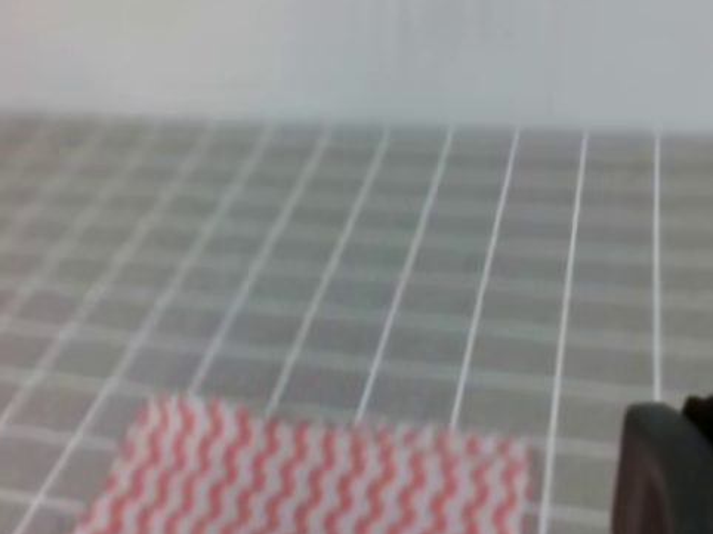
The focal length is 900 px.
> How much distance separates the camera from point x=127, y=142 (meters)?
It's 0.707 m away.
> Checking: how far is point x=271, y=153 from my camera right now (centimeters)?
It's roughly 67.7 cm from the lens.
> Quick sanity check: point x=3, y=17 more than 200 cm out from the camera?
no
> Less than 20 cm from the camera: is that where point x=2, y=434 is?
no
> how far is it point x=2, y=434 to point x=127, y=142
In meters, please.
~0.302 m
